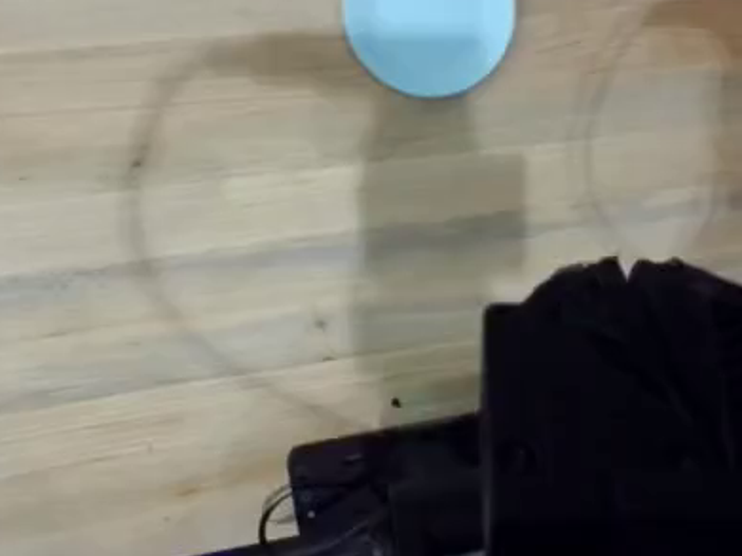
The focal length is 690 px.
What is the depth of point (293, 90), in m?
0.46
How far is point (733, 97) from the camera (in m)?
0.52
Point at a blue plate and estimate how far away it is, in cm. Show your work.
Position in the image: (427, 6)
Edge pixels: (342, 7), (515, 7)
Apparent size = 515 − 342 = 173 px
Real size ≈ 11.6 cm
Depth = focal length × real size ÷ apparent size = 690 × 11.6 ÷ 173 = 46.3 cm
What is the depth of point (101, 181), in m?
0.45
